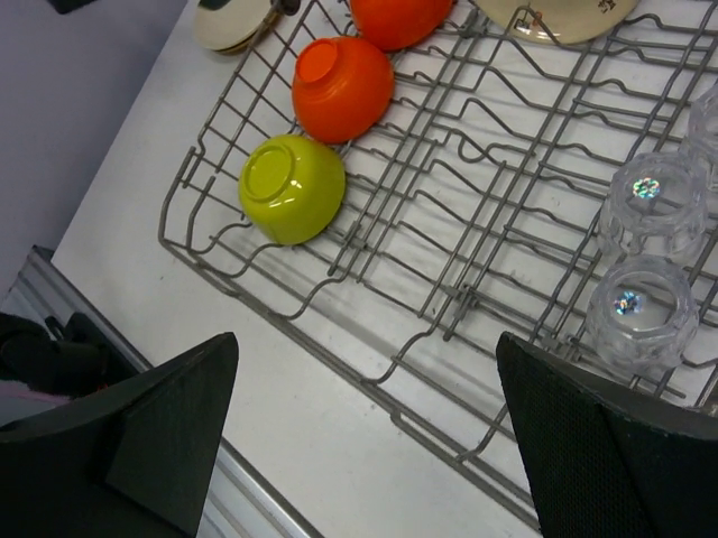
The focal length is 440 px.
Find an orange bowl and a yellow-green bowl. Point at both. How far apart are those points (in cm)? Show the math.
Orange bowl: pixel (342, 86), depth ≈ 41.0 cm
Yellow-green bowl: pixel (293, 179), depth ≈ 40.4 cm
Gap in the image plane ≈ 9.9 cm
Depth gap = 41.0 - 40.4 = 0.6 cm
Straight-line distance = √(gap in the image plane² + depth gap²) = √(9.9² + 0.6²) = 9.9 cm
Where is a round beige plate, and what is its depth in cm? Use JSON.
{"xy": [574, 21], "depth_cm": 35.5}
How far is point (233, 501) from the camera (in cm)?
41.3
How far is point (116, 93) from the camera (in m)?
0.691
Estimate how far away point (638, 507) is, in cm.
6.9
